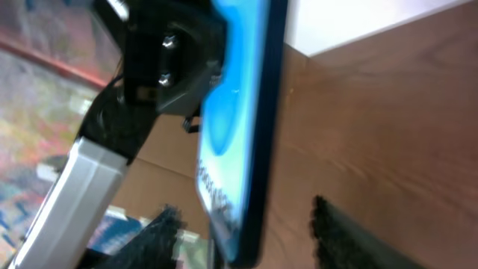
The phone appears at a camera distance of 7.2 cm.
The planar move that aligns the end effector with the phone is 0.1 cm to the right and 4.9 cm up.
